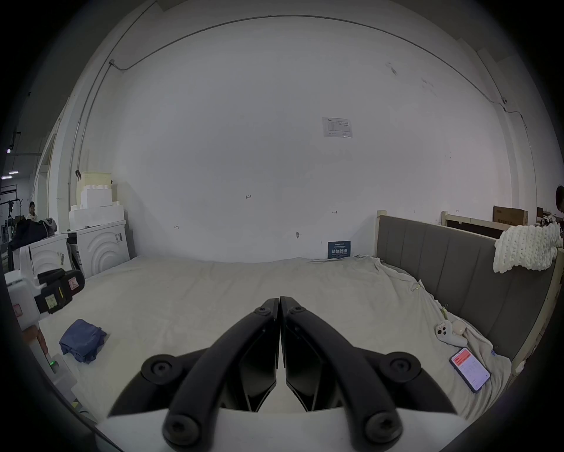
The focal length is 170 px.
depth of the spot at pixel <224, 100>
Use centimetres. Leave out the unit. 105.1
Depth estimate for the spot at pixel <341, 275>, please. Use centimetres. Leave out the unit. 84.6
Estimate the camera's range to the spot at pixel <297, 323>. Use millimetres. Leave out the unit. 72
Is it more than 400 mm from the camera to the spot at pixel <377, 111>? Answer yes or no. yes
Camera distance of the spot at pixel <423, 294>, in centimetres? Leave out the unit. 49.7
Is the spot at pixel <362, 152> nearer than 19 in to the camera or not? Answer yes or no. no
